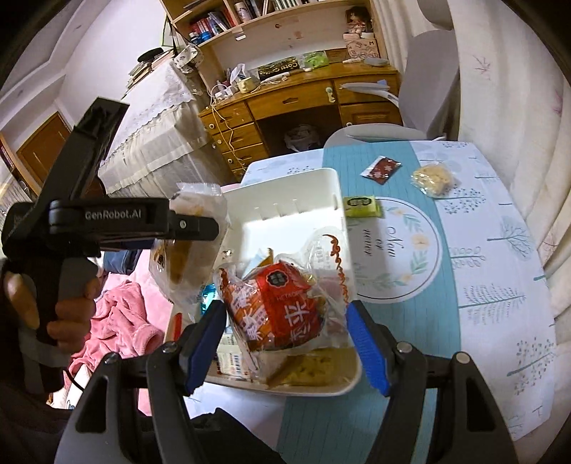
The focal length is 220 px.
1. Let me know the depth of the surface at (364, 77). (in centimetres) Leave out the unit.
76.7
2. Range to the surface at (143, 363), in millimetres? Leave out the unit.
63
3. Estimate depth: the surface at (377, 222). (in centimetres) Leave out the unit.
34.5
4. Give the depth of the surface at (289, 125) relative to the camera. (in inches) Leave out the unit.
59.6
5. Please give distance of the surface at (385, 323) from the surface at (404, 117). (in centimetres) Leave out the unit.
90.9
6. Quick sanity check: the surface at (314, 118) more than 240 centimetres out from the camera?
Nope.
